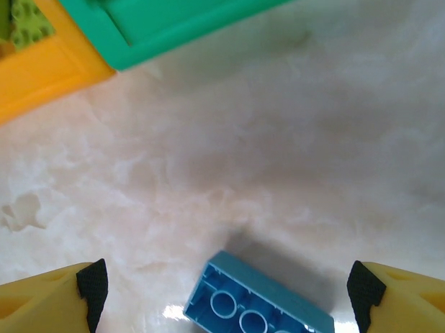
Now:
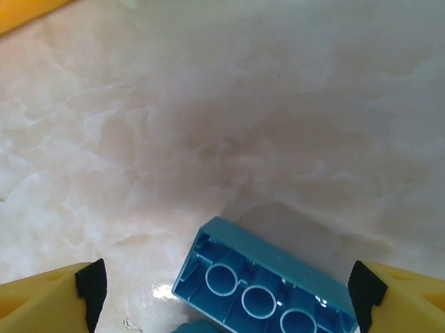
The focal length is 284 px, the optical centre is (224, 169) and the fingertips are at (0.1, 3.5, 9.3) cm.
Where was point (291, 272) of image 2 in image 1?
[281, 300]
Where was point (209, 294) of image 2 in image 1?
[213, 316]
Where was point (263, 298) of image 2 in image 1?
[257, 321]
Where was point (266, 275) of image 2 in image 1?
[261, 301]
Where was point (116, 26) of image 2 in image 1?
[144, 92]
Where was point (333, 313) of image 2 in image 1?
out of view
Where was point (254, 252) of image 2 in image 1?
[251, 283]
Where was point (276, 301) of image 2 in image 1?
[267, 324]
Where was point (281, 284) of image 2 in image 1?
[273, 310]
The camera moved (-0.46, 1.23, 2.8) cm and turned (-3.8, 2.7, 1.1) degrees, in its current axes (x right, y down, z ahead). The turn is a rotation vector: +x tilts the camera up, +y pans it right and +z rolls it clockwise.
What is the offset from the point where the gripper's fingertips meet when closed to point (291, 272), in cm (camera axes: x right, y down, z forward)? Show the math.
In image 1: (281, 300)
Lens distortion: small
Corrected for the turn = (281, 300) rotated by (3.8, -2.7, -1.1) degrees = (268, 276)
Parallax in x = 268 − 291 = -23 px
Pixels from centre = 268 − 224 = 44 px
Depth = (focal length × move right − pixels from centre × move ahead) / parallax = (284 × (-0.46) − 44 × 2.8) / (-23) = (-130.64 − 123.2) / (-23) = -253.84 / (-23) = 11.0 cm
Right of the camera = (x − centre x) × depth / focal length = (291 − 224) × 11.0 / 284 = 2.6 cm
Down from the camera = (y − centre y) × depth / focal length = (272 − 169) × 11.0 / 284 = 4.0 cm
Offset = (right, down, depth) − fingertips = (2.6, 4.0, 11.0) − (0.1, 3.5, 9.3) = (2.5, 0.5, 1.7) cm
Between the fingers? maybe
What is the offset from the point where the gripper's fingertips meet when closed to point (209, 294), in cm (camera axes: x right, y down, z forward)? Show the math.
In image 1: (213, 316)
Lens distortion: small
Corrected for the turn = (213, 316) rotated by (3.8, -2.7, -1.1) degrees = (203, 294)
Parallax in x = 203 − 209 = -6 px, too small to triangulate
Estimated depth ≈ 11.3 cm
Right of the camera = (x − centre x) × depth / focal length = (209 − 224) × 11.3 / 284 = -0.6 cm
Down from the camera = (y − centre y) × depth / focal length = (294 − 169) × 11.3 / 284 = 5.0 cm
Offset = (right, down, depth) − fingertips = (-0.6, 5.0, 11.3) − (0.1, 3.5, 9.3) = (-0.7, 1.5, 2.0) cm
Between the fingers? no
